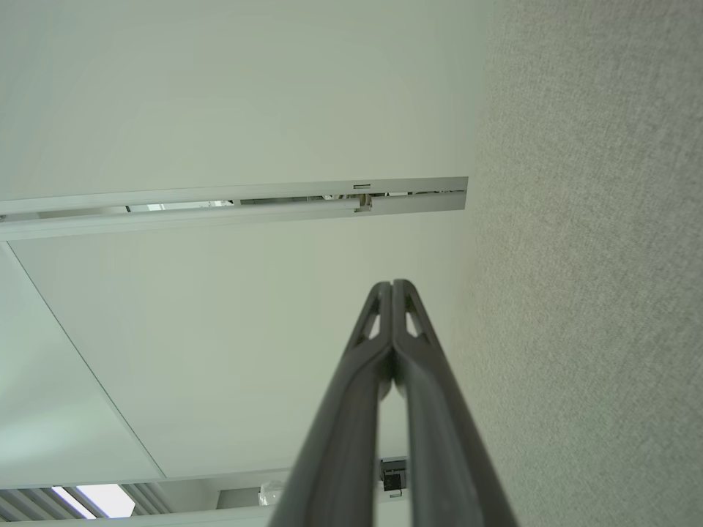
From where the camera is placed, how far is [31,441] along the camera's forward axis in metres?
1.212

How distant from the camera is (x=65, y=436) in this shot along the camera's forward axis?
120.3cm

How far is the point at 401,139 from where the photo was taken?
0.699m

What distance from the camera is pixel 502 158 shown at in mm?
294

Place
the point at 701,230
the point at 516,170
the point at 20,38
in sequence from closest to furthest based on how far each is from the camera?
the point at 701,230
the point at 516,170
the point at 20,38

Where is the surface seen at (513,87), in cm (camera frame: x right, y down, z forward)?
(12.5, -13.6, 26.8)

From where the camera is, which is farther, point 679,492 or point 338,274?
point 338,274

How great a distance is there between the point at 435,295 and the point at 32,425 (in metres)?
1.313

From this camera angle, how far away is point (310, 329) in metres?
0.967

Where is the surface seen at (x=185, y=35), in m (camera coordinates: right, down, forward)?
(-0.276, -0.381, 0.612)

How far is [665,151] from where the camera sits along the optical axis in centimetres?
13.3

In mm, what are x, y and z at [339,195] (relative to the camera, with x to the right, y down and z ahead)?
(-26, -145, 774)

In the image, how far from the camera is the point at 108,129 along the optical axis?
27.23 inches

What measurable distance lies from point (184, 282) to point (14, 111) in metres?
0.444

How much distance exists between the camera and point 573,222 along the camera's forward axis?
19.6 cm

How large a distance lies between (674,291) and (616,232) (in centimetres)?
4.0

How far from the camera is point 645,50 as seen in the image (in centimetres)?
14.0

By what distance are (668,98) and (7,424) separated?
1688 mm

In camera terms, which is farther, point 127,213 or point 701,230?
point 127,213

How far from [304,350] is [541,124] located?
88.7 centimetres

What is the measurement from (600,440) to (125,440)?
56.34 inches

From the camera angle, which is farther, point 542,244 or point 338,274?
point 338,274

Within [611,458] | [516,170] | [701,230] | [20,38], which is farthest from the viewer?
[20,38]
